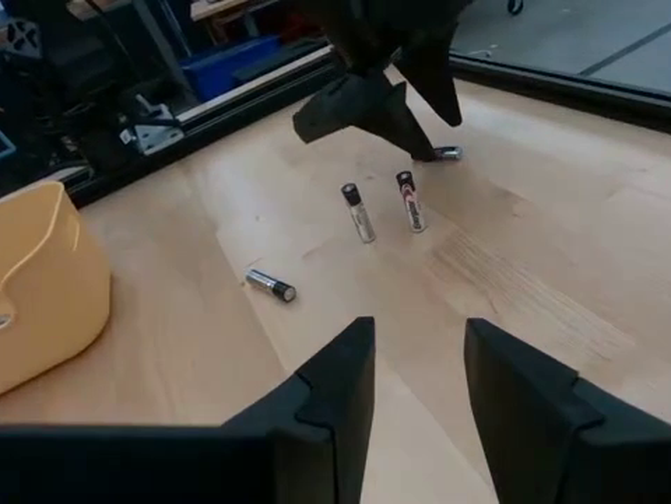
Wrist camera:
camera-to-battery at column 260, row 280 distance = 11.9 in
